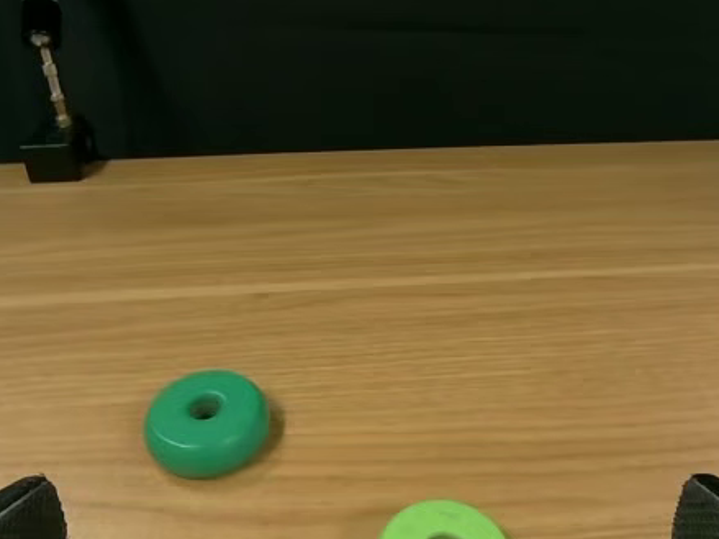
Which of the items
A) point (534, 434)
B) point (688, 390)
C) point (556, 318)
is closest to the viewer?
point (534, 434)

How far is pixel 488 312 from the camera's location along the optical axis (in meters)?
0.393

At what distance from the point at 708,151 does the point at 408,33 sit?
0.315 m

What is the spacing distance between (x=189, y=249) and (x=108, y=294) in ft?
0.225

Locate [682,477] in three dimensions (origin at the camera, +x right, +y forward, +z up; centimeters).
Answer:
(14.6, 28.4, -9.4)

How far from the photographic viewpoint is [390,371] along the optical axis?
1.141 ft

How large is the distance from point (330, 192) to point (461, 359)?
233mm

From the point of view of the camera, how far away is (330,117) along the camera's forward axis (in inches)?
27.15

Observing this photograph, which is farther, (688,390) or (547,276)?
(547,276)

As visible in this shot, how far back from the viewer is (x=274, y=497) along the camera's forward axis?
279 millimetres

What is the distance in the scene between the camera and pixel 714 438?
0.303m

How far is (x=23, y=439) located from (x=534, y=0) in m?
0.583

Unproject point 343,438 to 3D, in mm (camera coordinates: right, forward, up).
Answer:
(-8, 307, -82)

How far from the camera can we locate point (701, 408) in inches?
12.59

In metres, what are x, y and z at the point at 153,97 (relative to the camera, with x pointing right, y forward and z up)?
(-0.220, 0.682, 0.184)

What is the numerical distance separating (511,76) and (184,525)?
1.829ft

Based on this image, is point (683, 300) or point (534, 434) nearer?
point (534, 434)

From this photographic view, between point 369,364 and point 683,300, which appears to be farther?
point 683,300

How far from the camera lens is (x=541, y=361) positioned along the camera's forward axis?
35.3 centimetres

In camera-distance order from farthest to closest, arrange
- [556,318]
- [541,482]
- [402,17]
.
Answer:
[402,17] → [556,318] → [541,482]

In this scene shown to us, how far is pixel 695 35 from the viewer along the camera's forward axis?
2.107ft

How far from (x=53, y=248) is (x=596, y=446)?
0.391 meters

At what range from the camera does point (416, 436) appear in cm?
30.7
